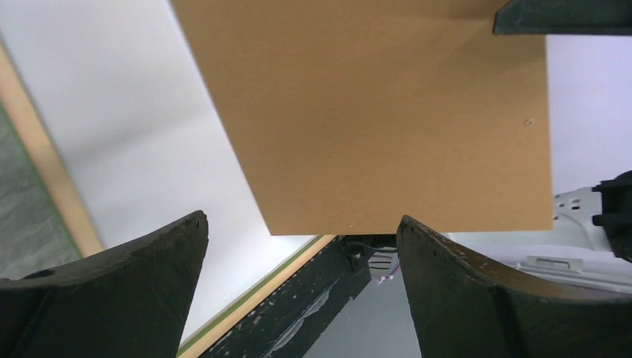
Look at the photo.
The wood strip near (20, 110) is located 0.240 meters from the end effector's fingertips.
